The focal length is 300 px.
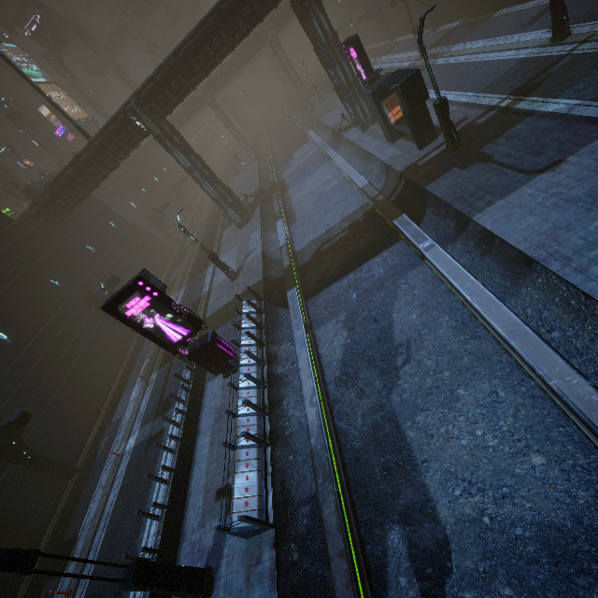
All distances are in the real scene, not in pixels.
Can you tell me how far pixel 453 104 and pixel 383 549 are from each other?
73.0ft

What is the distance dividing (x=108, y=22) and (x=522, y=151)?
88098mm

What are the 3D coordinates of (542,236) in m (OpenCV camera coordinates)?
(7.38, -1.88, 9.07)

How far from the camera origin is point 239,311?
15.7 metres

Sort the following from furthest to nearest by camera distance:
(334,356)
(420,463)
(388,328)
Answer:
(334,356) → (388,328) → (420,463)

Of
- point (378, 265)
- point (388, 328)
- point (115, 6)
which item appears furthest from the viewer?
point (115, 6)

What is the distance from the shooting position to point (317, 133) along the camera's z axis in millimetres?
38125

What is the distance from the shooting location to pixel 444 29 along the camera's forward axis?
2961cm

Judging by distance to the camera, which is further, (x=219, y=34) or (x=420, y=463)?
(x=219, y=34)

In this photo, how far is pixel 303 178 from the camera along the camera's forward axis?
98.8 ft

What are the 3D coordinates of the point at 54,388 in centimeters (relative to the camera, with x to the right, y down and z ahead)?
(-1565, 572, 1916)

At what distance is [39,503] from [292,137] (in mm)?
48230

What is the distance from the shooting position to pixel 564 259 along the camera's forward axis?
27.0 feet

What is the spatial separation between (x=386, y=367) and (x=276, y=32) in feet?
188

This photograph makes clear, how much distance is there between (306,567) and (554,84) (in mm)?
20937

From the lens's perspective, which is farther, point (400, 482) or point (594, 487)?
point (400, 482)

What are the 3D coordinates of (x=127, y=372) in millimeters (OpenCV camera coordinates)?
(-12893, 5516, 22484)

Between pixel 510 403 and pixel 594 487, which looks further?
pixel 510 403

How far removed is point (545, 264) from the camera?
27.8 ft

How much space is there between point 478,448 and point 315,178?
83.5 feet

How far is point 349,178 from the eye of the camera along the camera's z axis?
2266cm

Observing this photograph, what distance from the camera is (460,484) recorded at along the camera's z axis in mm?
7410

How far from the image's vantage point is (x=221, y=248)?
28.0m
